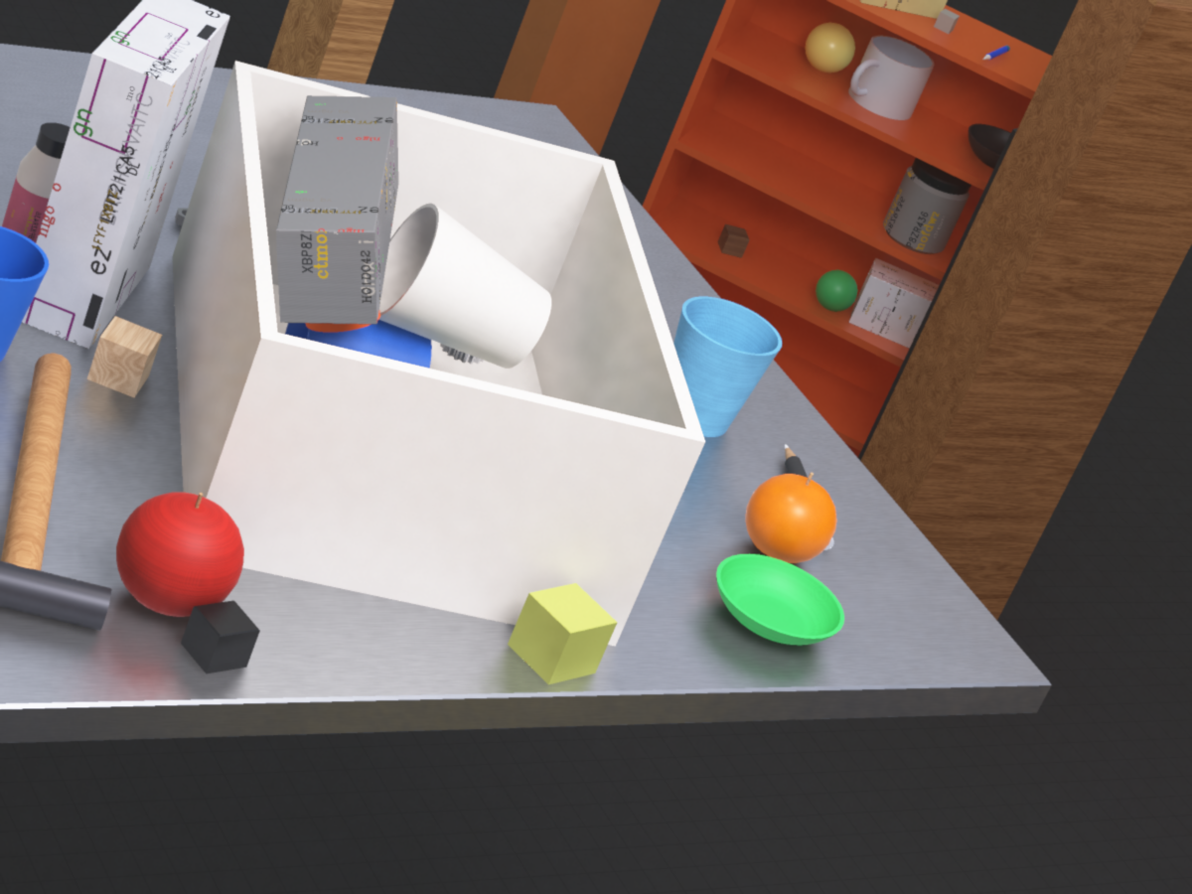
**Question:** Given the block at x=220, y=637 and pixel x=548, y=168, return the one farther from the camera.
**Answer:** pixel x=548, y=168

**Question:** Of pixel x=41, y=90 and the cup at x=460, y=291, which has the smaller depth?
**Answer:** the cup at x=460, y=291

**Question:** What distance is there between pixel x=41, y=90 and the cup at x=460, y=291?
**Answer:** 52 cm

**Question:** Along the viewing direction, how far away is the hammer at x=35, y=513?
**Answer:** 182 cm

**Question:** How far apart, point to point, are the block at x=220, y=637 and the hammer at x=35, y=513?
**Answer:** 15 cm

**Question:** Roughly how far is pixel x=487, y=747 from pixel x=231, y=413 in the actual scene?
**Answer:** 154 cm

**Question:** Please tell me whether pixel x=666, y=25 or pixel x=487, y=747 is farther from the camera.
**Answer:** pixel x=666, y=25

